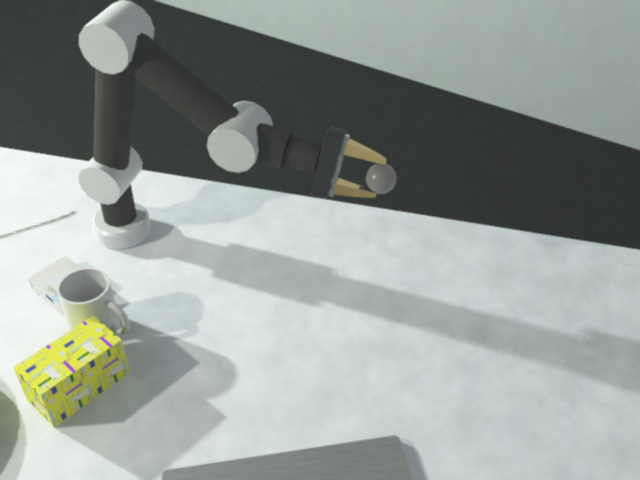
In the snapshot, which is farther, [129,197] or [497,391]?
[129,197]

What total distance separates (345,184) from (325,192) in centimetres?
3.3

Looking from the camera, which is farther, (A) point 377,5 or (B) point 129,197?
(A) point 377,5

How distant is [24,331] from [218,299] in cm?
29.0

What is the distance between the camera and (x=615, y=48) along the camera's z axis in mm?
2678

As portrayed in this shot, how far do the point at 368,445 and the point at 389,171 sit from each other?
0.370m

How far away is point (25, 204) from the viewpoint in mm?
1256

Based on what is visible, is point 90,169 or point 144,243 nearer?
point 90,169

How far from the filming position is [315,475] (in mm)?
862

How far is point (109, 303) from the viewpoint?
97.4 cm

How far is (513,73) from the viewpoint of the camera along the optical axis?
9.696ft

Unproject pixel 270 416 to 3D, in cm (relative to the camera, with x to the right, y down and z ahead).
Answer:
(-6.7, 23.9, 93.8)

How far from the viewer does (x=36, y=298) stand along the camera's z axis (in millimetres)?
1085

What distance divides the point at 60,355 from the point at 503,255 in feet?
2.384

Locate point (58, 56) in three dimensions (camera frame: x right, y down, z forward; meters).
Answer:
(-1.244, -0.873, 3.296)

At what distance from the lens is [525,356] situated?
3.377 ft

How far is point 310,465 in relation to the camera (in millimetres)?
872

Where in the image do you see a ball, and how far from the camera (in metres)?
(381, 178), 0.962 metres
